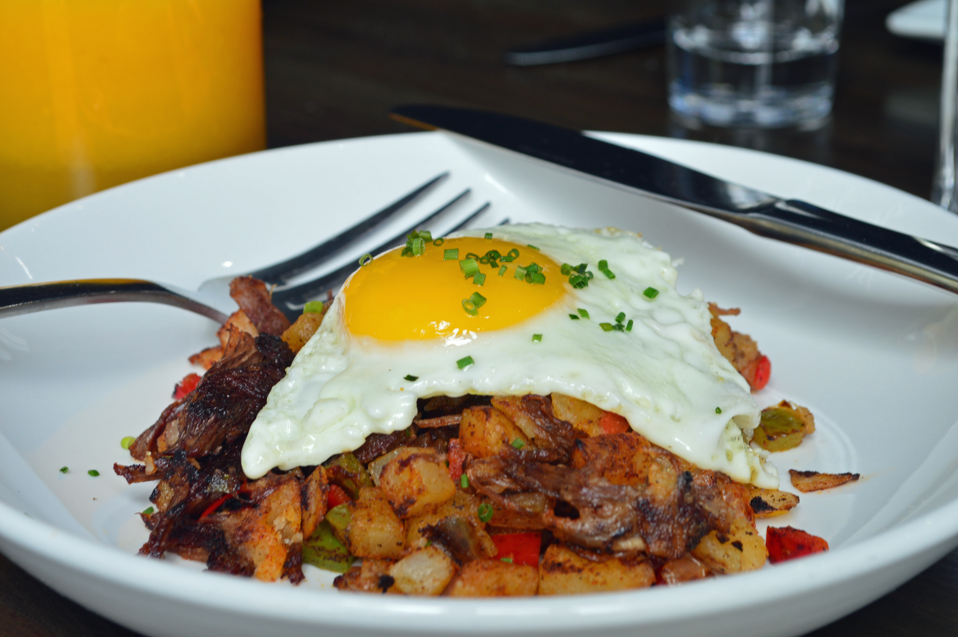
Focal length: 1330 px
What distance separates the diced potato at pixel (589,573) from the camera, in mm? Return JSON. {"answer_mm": 222}
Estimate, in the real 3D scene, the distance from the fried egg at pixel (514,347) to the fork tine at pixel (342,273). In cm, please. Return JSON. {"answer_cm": 8.3}
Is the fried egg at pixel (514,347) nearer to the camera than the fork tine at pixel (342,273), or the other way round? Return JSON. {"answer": "fried egg"}
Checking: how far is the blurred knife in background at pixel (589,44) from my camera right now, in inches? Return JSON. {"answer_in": 21.4}
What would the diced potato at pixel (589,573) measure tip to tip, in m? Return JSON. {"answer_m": 0.019}
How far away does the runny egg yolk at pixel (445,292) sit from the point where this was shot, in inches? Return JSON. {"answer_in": 10.2}
